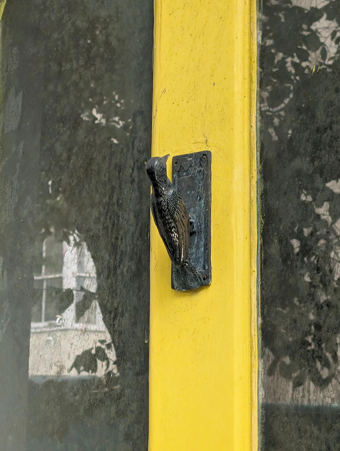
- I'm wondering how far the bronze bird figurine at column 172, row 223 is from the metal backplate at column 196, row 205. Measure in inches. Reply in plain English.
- Between the metal backplate at column 196, row 205 and the bronze bird figurine at column 172, row 223, the distance is 2.4 in.
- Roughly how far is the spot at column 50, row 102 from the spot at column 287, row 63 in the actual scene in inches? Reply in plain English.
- distance from the spot at column 50, row 102 to the spot at column 287, row 63 is roughly 13.5 in
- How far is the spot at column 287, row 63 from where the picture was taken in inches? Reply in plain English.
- The distance from the camera to the spot at column 287, row 63 is 37.6 in.
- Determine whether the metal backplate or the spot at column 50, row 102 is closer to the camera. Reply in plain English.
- Looking at the metal backplate and the spot at column 50, row 102, the camera sits closer to the metal backplate.
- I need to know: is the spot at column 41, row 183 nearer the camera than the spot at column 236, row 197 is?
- Nope.
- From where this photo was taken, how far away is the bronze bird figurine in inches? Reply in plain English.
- Seen from the camera, the bronze bird figurine lies at a depth of 35.6 in.
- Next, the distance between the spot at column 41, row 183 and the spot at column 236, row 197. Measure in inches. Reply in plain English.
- A string stretched from the spot at column 41, row 183 to the spot at column 236, row 197 would measure 12.2 in.
